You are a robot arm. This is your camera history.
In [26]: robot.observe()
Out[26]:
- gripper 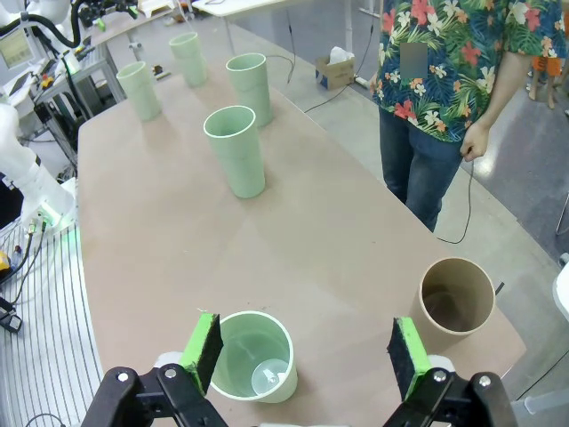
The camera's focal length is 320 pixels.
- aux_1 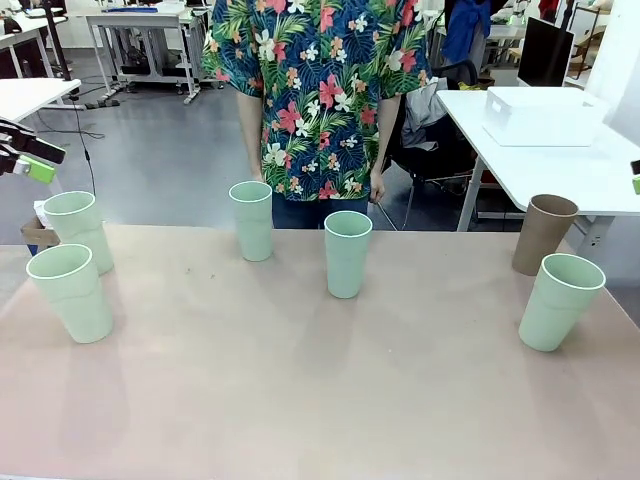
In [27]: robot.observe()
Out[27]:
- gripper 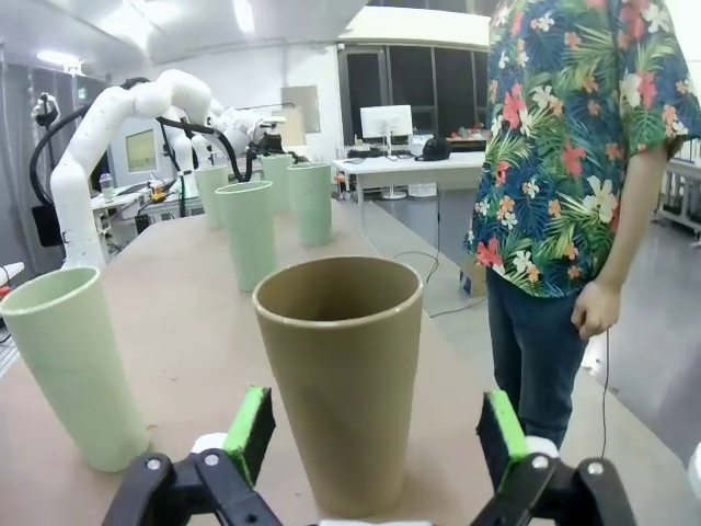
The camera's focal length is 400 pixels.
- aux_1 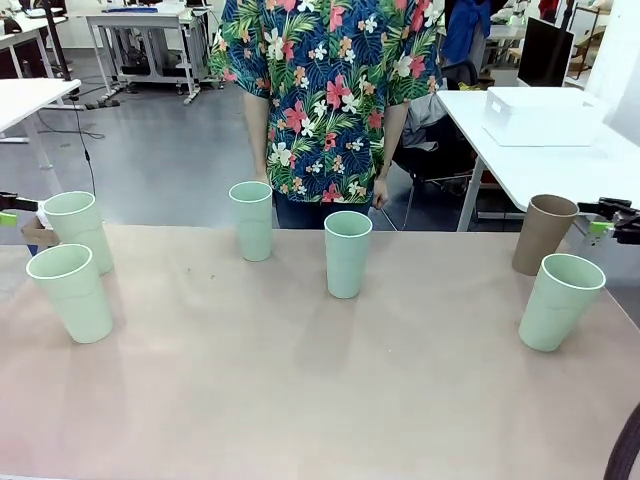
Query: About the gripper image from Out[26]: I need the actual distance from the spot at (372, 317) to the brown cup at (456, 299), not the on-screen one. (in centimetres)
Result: 13.4 centimeters.
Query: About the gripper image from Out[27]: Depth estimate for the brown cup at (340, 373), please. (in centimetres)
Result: 17.4 centimeters.
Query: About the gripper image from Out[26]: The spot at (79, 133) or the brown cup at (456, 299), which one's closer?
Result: The brown cup at (456, 299).
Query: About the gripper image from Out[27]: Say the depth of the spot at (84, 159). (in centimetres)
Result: 88.3 centimeters.
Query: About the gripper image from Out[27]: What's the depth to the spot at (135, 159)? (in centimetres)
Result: 293.0 centimeters.
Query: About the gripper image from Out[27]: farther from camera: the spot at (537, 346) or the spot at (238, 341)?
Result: The spot at (537, 346).
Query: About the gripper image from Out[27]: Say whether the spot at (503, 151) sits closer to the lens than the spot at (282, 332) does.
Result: No.
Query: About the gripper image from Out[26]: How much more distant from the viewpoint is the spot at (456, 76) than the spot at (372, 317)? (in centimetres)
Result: 14.7 centimeters.
